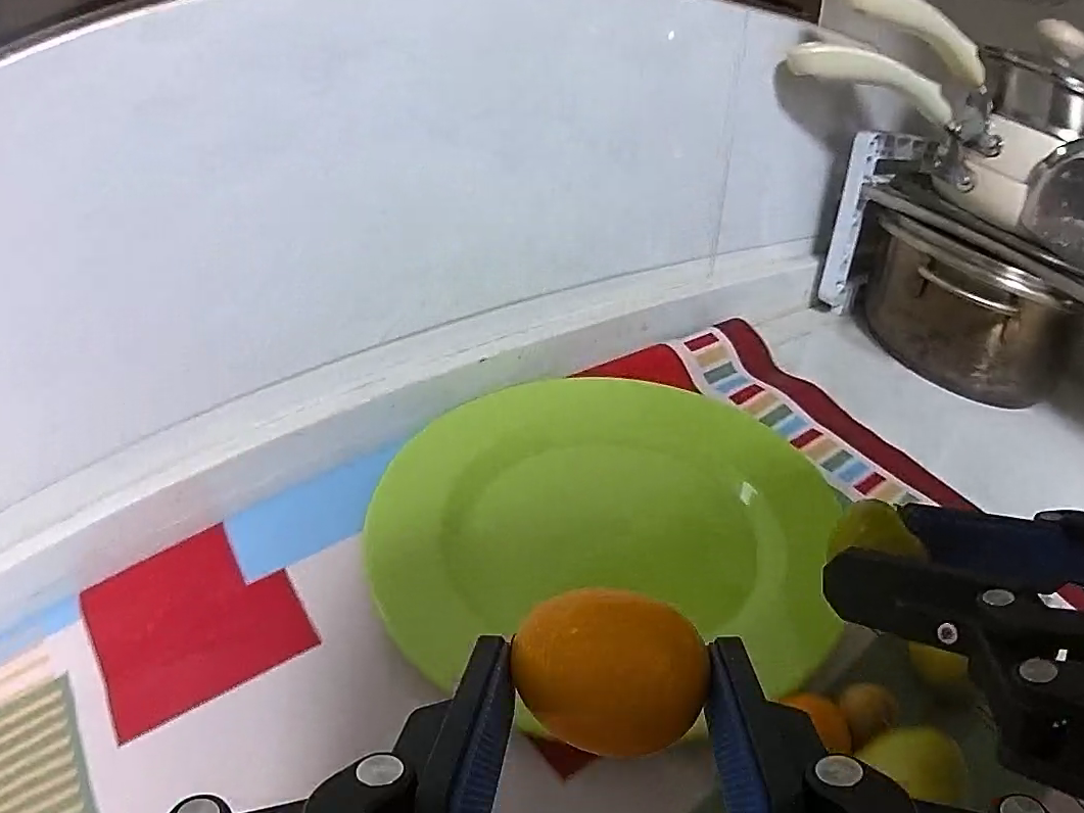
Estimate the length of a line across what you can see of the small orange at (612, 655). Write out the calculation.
True size ≈ 3.1 cm
Edge pixels: (589, 750), (628, 591)
Apparent size = √((628 − 589)² + (750 − 591)²) = 164 px
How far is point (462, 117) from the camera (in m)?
0.253
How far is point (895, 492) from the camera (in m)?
0.339
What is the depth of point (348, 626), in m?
0.246
